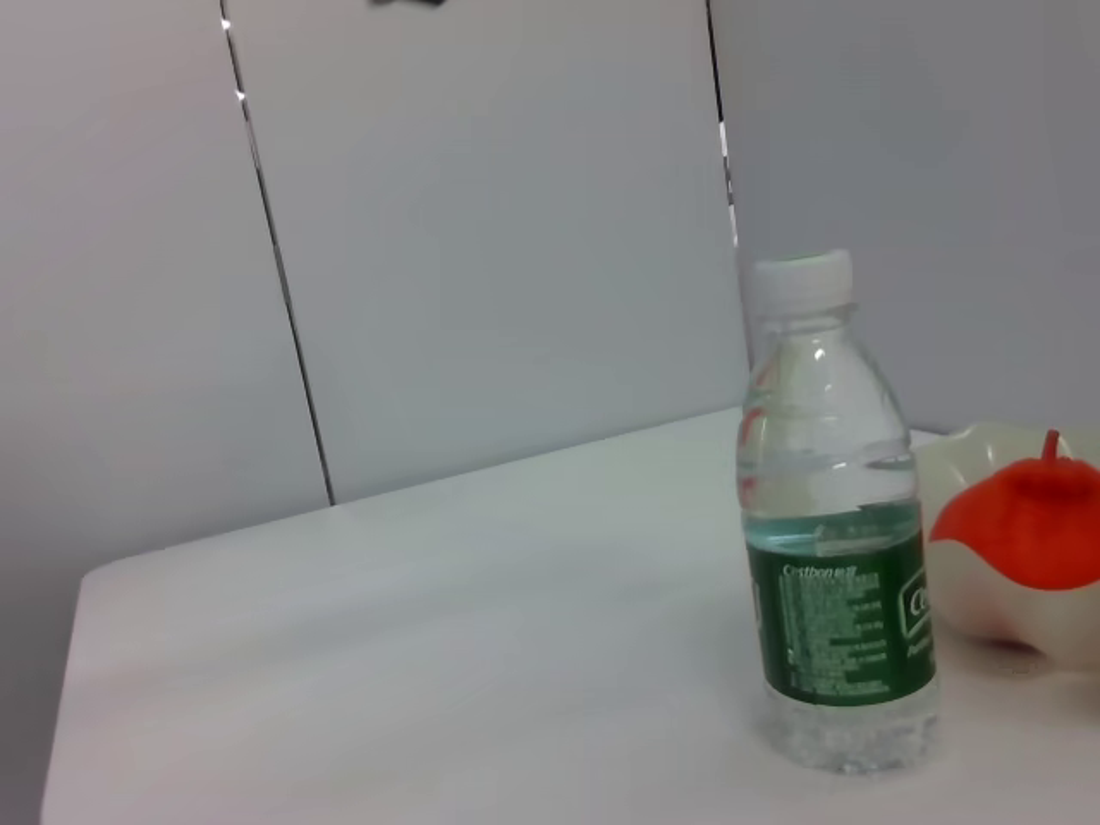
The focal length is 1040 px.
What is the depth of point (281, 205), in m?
0.806
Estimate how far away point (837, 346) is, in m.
0.342
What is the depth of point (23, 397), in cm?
76.1
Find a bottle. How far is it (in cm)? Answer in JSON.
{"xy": [827, 471], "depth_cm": 33.8}
